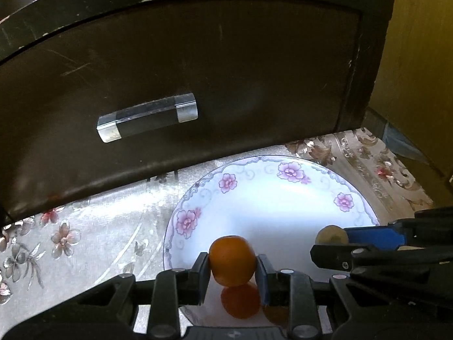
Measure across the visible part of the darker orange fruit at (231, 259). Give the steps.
Physical size ≈ 3.1 cm
Edges: (228, 235), (236, 285)
Size in pixels = √((236 − 228)² + (285 − 235)²) = 51 px
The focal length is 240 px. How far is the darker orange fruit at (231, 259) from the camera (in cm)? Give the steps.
Distance from the camera = focal length × physical size ÷ size in pixels = 240 × 3.1 ÷ 51 = 14.6 cm
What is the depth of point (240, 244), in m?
0.14
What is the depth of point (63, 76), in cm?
14.3
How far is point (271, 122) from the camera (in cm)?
25.2
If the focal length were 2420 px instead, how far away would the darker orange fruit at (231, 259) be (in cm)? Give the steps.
Distance from the camera = focal length × physical size ÷ size in pixels = 2420 × 3.1 ÷ 51 = 147.1 cm
